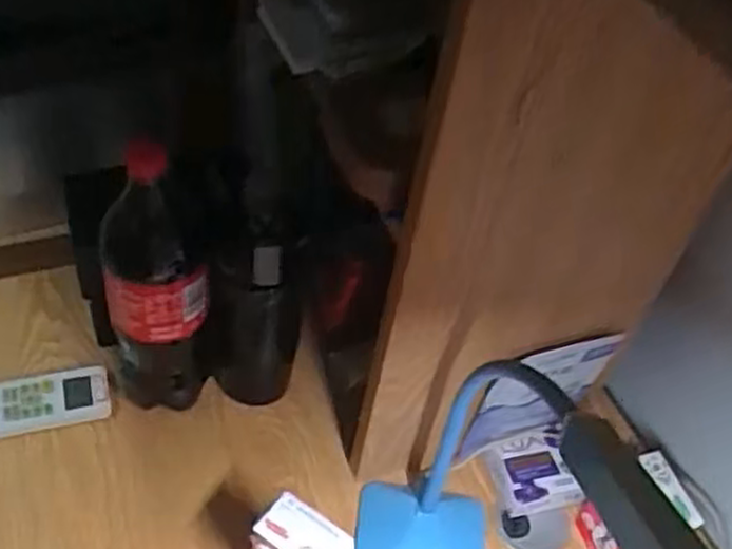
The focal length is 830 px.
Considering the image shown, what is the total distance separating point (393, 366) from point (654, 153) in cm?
23.1

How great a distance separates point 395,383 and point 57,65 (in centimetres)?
53.7

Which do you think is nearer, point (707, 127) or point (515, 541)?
point (707, 127)

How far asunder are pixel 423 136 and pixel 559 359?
273mm

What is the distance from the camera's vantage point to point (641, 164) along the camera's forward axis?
54.3 cm

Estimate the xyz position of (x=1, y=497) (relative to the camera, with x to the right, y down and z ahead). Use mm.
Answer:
(-317, 194, 689)

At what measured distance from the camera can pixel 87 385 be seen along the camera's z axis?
76.0 cm

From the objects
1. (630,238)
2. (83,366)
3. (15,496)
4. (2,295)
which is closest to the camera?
(630,238)

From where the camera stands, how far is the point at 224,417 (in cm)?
75.4

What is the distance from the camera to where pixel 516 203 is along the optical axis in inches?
20.66

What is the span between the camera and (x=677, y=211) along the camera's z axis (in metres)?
0.60

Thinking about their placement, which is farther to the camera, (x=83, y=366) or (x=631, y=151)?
(x=83, y=366)

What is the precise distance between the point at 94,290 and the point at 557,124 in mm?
443

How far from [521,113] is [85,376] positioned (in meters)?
0.49

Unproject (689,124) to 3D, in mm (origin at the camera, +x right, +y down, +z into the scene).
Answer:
(197, -92, 532)

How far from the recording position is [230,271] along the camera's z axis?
654 millimetres

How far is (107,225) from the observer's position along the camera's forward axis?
64.5 cm

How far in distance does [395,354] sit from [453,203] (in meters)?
0.15

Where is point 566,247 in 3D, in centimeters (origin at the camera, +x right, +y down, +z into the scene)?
(13.7, -1.8, 58.6)

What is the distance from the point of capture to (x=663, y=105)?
1.672 feet

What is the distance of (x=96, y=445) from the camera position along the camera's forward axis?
72.8 cm

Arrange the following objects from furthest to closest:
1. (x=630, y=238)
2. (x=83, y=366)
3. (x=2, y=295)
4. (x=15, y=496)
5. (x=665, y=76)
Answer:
(x=2, y=295), (x=83, y=366), (x=15, y=496), (x=630, y=238), (x=665, y=76)

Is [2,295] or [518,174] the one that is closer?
[518,174]
